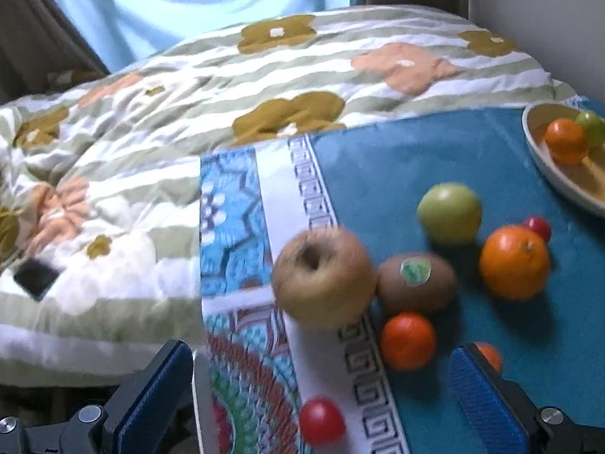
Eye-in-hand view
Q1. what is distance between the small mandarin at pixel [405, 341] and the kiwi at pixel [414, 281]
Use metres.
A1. 0.042 m

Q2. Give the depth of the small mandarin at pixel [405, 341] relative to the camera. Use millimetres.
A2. 212 mm

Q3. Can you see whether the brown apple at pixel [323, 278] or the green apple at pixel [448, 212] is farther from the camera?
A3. The green apple

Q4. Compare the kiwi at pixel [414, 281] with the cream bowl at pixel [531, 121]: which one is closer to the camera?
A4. The kiwi

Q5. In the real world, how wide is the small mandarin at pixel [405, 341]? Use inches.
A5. 1.5 in

